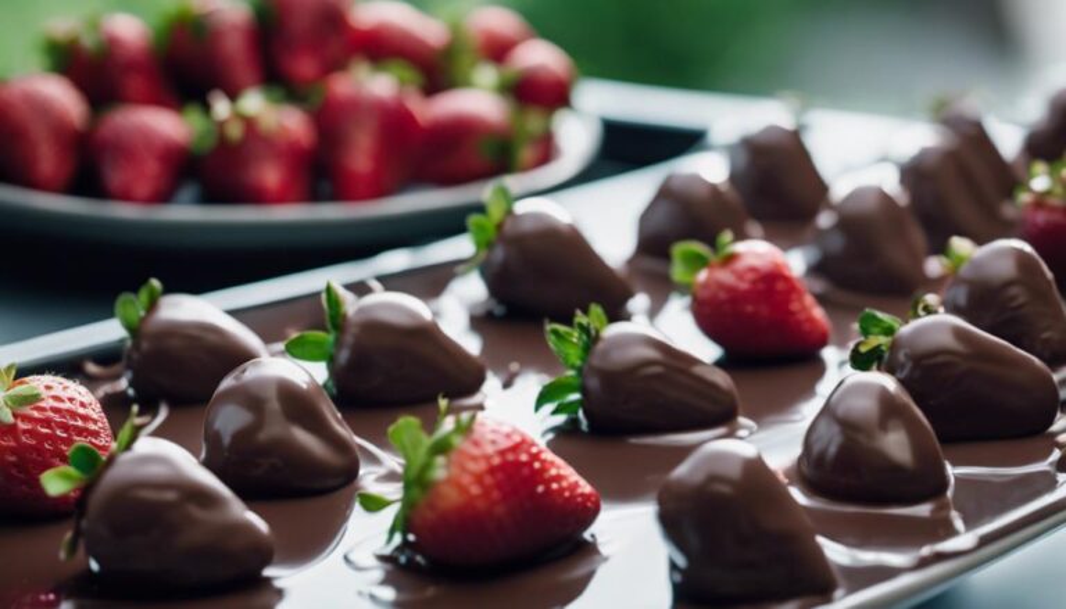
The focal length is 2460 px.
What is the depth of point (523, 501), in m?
0.490
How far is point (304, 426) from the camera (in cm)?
52.4
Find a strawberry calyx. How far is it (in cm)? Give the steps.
Location: (88, 473)
Edge pixels: (60, 556), (135, 404)
Size in the image = sqrt((135 - 60)^2 + (556 - 404)^2) = 169 px
True size ≈ 3.3 cm
Depth = focal length * true size / size in the image = 2460 * 3.3 / 169 = 48.0 cm
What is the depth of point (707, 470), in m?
0.478
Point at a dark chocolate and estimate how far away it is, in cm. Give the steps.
Location: (170, 525)
Edge pixels: (88, 498), (272, 556)
Size in the image = sqrt((272 - 88)^2 + (556 - 498)^2) = 193 px
True size ≈ 3.7 cm
Depth = focal length * true size / size in the image = 2460 * 3.7 / 193 = 47.2 cm
